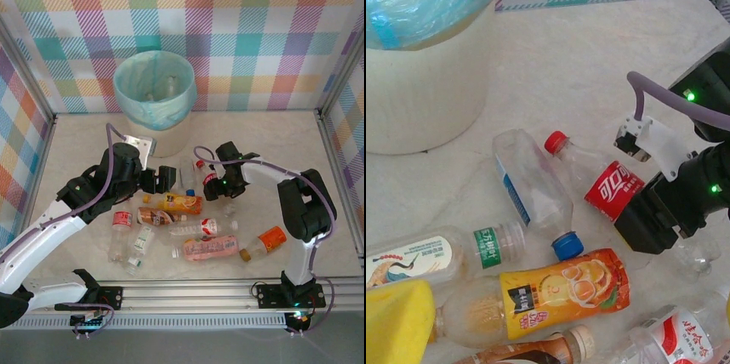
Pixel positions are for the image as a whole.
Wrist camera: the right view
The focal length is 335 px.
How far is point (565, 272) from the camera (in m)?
0.324
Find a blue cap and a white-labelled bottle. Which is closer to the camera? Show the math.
Blue cap: pixel (567, 247), depth ≈ 35.7 cm
White-labelled bottle: pixel (422, 259), depth ≈ 29.9 cm
Depths: 29.9 < 35.7
Closer: white-labelled bottle
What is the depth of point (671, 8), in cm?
68.9
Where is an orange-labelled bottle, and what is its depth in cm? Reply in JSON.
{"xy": [567, 289], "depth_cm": 31.4}
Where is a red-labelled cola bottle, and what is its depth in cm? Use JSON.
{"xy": [609, 189], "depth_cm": 37.3}
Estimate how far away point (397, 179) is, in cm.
38.9
